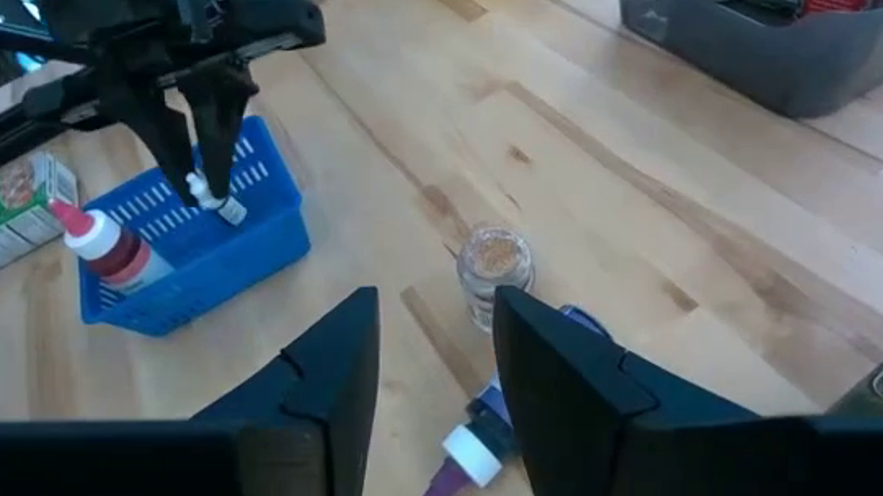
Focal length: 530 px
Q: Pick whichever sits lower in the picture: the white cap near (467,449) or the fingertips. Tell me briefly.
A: In the picture, the white cap near (467,449) appears lower than the fingertips.
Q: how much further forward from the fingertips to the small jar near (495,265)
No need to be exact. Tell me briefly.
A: Estimated 0.15 m.
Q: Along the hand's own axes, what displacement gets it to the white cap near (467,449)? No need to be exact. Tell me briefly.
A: Move 0.02 m right, 0.13 m down and 0.10 m forward.
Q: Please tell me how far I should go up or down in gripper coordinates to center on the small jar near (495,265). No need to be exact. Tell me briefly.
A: It's 0.06 m down in the gripper's frame.
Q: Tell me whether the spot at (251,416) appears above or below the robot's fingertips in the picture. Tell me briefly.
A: The spot at (251,416) appears below the robot's fingertips in the picture.
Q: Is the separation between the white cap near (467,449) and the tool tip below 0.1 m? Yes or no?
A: No.
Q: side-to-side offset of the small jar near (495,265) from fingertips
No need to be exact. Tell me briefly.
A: 0.04 m right, approximately.
